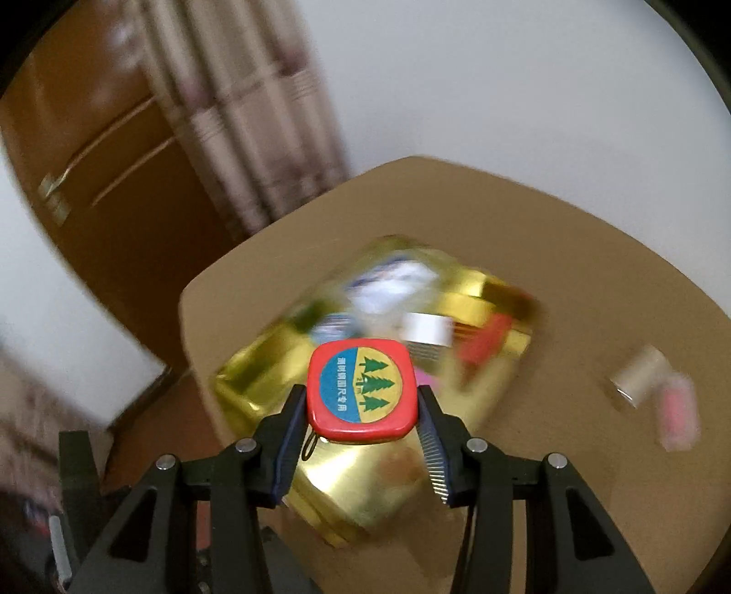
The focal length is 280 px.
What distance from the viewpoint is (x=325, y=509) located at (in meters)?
0.156

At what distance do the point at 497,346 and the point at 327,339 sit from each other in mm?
144

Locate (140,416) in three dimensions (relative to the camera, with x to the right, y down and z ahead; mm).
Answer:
(-1111, 520, 1027)

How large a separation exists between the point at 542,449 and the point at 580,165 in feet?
1.422

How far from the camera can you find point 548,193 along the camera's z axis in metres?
0.394

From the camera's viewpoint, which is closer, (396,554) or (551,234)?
(396,554)

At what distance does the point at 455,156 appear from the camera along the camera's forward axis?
51.8 cm

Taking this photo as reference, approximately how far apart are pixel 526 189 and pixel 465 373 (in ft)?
1.316

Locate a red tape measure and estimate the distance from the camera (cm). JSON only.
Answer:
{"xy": [362, 389], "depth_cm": 10.8}

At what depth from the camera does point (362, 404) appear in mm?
104

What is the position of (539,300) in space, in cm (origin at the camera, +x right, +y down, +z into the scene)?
(18.9, -1.4, 25.6)

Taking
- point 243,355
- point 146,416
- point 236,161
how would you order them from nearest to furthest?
point 243,355 < point 236,161 < point 146,416

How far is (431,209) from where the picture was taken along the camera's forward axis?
40.6cm

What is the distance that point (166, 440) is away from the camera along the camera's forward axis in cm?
92.5

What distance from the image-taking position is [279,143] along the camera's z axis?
70.2cm

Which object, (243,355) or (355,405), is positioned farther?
(243,355)

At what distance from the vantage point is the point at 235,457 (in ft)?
0.230

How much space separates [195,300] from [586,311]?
1.729 feet
